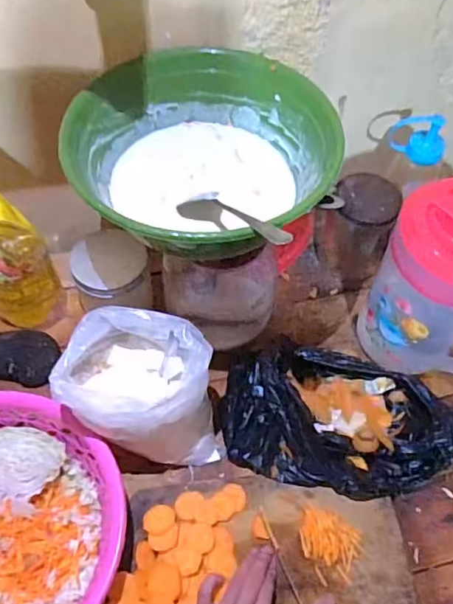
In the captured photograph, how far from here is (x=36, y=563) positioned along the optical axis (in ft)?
1.746

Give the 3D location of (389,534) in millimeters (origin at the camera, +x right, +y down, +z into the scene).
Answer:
(170, 243, 557)

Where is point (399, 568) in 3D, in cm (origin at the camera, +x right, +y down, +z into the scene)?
(17.4, 26.8, 53.7)

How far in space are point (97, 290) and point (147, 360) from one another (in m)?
0.103

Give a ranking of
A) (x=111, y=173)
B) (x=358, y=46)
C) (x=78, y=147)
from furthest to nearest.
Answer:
(x=358, y=46) > (x=111, y=173) > (x=78, y=147)

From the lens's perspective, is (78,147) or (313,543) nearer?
(78,147)

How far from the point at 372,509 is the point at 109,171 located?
44.4cm

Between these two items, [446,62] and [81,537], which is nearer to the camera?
[81,537]

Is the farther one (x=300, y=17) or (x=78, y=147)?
(x=300, y=17)

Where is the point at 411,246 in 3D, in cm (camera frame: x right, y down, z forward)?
(17.6, -5.2, 51.2)

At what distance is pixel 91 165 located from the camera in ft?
1.682

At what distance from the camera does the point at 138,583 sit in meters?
0.511

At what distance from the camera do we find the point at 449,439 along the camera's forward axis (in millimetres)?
556

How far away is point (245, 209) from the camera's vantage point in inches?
20.85

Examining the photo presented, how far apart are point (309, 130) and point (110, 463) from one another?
0.374m

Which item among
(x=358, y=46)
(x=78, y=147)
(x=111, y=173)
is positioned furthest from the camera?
(x=358, y=46)

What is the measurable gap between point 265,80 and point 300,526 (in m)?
0.462

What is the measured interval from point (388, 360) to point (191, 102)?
369 millimetres

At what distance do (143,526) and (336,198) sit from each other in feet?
1.415

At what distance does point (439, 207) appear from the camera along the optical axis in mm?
514

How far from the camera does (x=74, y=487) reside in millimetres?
561

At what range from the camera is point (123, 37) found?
0.571 metres

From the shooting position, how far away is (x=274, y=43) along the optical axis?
60.5 centimetres
